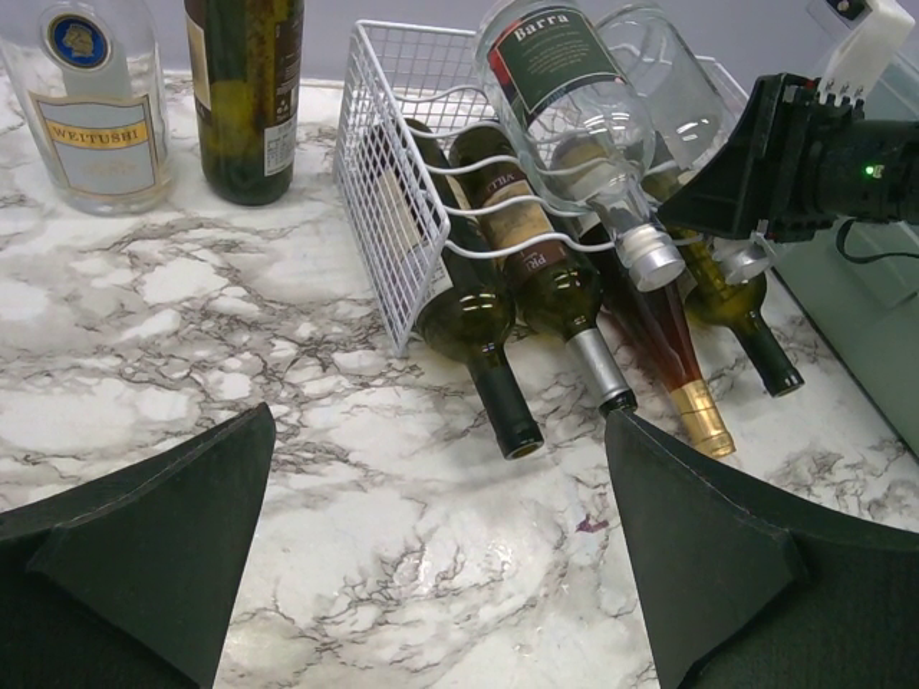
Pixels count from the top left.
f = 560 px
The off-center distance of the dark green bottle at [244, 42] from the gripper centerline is 13.5 cm left.
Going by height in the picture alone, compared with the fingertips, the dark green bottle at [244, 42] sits higher.
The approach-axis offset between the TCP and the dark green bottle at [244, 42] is 30.4 cm.
